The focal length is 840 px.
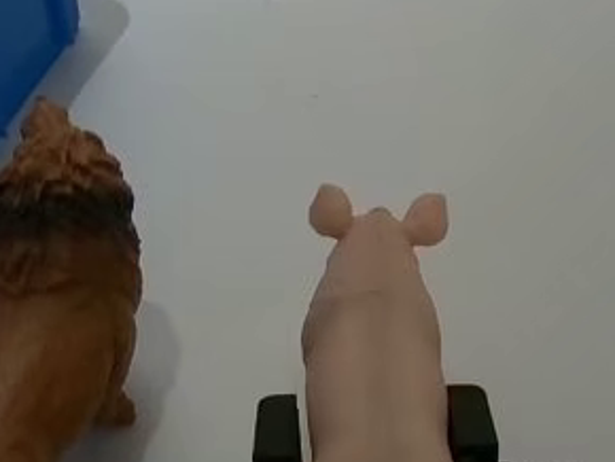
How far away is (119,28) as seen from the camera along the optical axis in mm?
296

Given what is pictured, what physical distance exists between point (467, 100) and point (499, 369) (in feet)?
0.34

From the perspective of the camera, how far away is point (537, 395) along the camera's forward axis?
8.31 inches

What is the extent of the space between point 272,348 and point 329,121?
0.284 ft

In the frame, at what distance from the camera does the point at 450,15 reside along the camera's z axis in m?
0.31

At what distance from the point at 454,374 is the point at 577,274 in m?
0.05

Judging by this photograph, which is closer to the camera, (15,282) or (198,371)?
(15,282)

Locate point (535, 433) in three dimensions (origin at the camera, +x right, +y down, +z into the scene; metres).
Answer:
(0.056, 0.050, 0.204)

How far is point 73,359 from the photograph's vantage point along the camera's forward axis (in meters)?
0.16

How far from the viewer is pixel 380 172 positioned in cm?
25.8

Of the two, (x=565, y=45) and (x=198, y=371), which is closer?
(x=198, y=371)

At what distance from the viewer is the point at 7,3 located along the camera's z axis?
0.24 m

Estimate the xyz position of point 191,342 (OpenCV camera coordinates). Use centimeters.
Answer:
(-2.9, 2.9, 21.8)

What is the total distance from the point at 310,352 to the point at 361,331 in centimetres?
1.2

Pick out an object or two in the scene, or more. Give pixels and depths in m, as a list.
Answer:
- pig (372, 357): 0.159 m
- lion (45, 335): 0.158 m

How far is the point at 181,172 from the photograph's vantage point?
254mm

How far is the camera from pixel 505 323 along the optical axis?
22.4cm

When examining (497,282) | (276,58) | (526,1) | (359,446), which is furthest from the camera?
(526,1)
